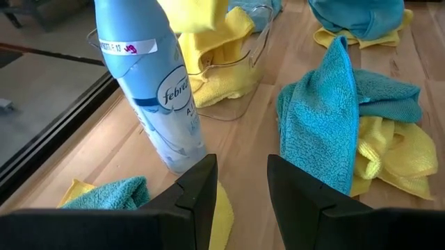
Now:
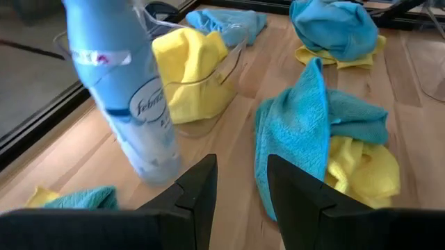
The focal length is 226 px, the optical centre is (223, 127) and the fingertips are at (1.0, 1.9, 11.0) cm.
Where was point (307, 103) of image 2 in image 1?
[332, 84]
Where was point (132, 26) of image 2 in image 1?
[156, 15]
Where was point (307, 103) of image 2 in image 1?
[333, 84]
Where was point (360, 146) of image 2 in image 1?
[391, 125]
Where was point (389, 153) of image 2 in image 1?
[423, 131]
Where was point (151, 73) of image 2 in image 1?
[177, 60]
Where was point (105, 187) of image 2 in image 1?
[136, 177]
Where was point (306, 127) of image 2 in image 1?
[333, 108]
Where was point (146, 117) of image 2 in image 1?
[173, 105]
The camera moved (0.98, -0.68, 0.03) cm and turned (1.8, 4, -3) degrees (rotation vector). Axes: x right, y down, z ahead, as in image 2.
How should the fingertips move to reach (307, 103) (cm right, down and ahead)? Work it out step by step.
Match in image 1: (332, 84)
Lens distortion: small
Corrected for the turn = (332, 84) rotated by (-1.8, -4, 3) degrees = (314, 98)
Disparity in x = 314 − 307 = 7 px, too small to triangulate
Depth ≈ 25.5 cm
Right of the camera = (x − centre x) × depth ÷ focal length = (307 − 223) × 25.5 ÷ 226 = 9.5 cm
Down from the camera = (y − centre y) × depth ÷ focal length = (103 − 127) × 25.5 ÷ 226 = -2.7 cm
Offset = (right, down, depth) − fingertips = (9.5, -2.7, 25.5) − (1.0, 1.9, 11.0) = (8.5, -4.6, 14.5) cm
Between the fingers? no
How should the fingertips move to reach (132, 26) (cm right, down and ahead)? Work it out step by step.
Match in image 1: (156, 15)
Lens distortion: small
Corrected for the turn = (156, 15) rotated by (-1.8, -4, 3) degrees = (146, 18)
Disparity in x = 146 − 132 = 14 px
Pixels from centre = 146 − 223 = -77 px
Depth = (focal length × move right − pixels from centre × move ahead) ÷ disparity = (226 × 0.98 − (-77) × 0.03) ÷ 14 = (221.48 − (-2.31)) ÷ 14 = 223.79 ÷ 14 = 16.0 cm
Right of the camera = (x − centre x) × depth ÷ focal length = (132 − 223) × 16.0 ÷ 226 = -6.4 cm
Down from the camera = (y − centre y) × depth ÷ focal length = (26 − 127) × 16.0 ÷ 226 = -7.2 cm
Offset = (right, down, depth) − fingertips = (-6.4, -7.2, 16.0) − (1.0, 1.9, 11.0) = (-7.4, -9.1, 5.0) cm
Between the fingers? no
